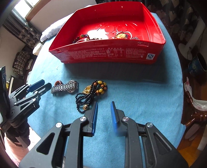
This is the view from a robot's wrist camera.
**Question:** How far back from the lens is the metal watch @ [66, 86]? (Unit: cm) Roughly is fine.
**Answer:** 17 centimeters

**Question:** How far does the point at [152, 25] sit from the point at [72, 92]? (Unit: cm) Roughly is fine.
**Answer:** 25 centimeters

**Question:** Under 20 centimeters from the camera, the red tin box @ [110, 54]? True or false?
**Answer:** True

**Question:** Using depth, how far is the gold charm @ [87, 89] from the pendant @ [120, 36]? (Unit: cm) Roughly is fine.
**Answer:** 15 centimeters

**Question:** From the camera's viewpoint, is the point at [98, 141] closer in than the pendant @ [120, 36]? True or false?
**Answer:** True

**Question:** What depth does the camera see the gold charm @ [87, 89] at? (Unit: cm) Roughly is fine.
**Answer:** 16 centimeters

